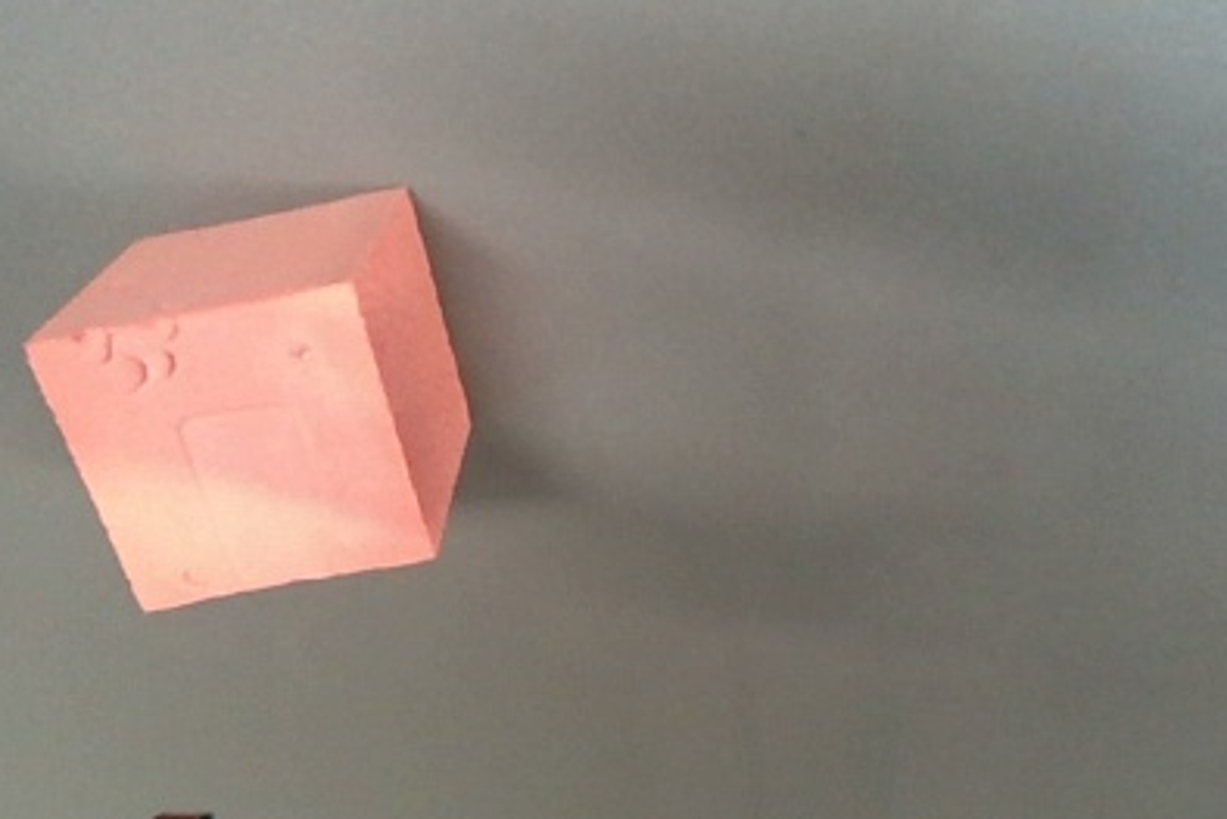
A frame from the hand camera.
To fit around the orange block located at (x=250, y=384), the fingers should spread 3.1in.
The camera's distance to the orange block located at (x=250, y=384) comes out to 8.6in.
